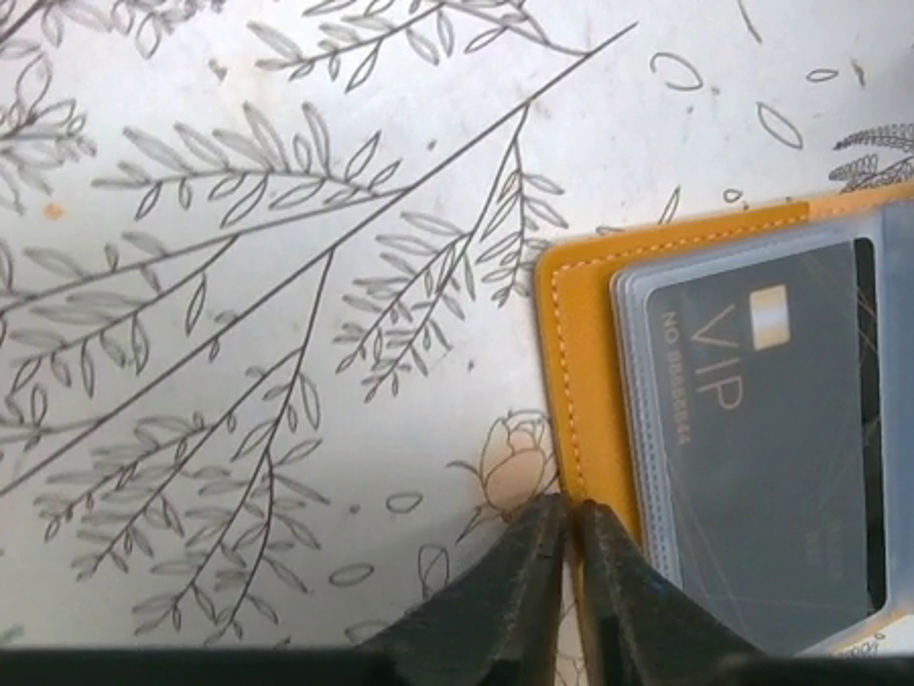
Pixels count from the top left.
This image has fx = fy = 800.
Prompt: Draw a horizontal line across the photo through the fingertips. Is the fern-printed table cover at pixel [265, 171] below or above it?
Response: Above

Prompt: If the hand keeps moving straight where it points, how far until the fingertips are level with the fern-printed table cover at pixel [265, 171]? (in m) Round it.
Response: 0.02

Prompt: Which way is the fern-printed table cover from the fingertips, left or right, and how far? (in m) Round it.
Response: left 0.04

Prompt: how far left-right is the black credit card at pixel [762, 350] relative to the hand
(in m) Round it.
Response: right 0.04

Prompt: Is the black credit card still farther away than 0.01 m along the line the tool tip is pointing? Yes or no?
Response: Yes

